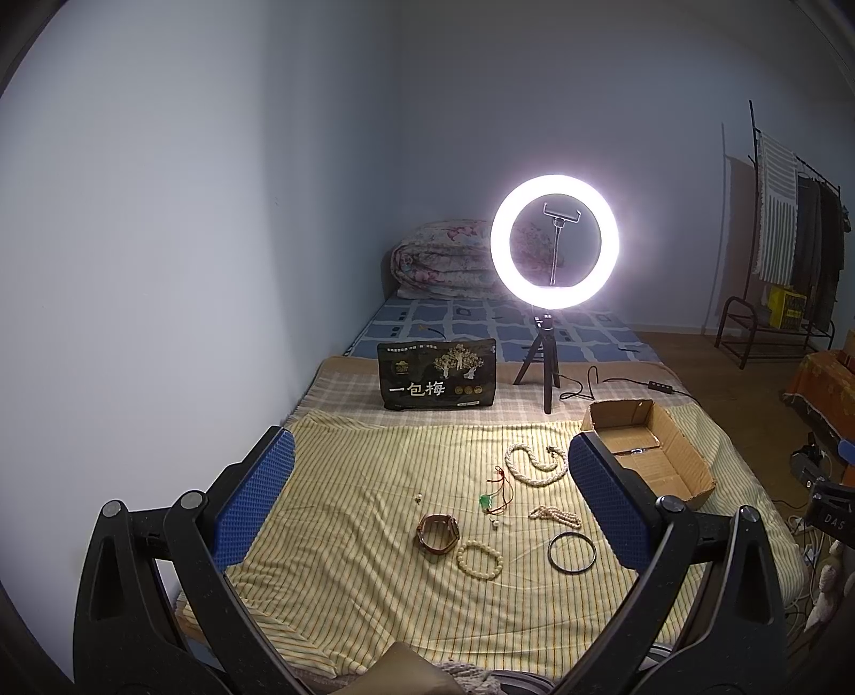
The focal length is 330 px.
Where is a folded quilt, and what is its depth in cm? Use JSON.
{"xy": [444, 260], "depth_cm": 136.7}
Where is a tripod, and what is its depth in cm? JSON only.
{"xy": [547, 347], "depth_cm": 66.2}
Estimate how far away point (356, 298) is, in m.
1.09
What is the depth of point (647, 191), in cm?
154.6
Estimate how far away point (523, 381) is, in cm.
77.4
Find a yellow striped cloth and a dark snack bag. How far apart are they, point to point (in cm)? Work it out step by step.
Yellow striped cloth: at (348, 508), depth ~ 43.8 cm
Dark snack bag: at (438, 375), depth ~ 66.2 cm
Difference across the image ~ 23.0 cm
Depth difference = 66.2 - 43.8 = 22.4 cm
Distance = sqrt(difference across the image**2 + depth difference**2) = sqrt(23.0**2 + 22.4**2) = 32.1 cm
